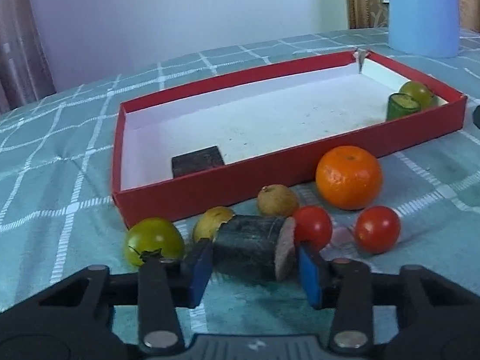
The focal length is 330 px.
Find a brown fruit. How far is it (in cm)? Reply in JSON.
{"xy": [276, 199], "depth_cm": 18.4}
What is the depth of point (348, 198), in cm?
18.8
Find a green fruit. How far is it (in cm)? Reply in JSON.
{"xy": [153, 235], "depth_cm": 15.9}
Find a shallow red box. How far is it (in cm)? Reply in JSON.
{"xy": [274, 119], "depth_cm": 31.7}
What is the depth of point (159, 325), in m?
0.065
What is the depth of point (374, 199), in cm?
20.1
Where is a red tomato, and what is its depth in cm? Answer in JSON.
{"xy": [378, 227], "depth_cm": 15.7}
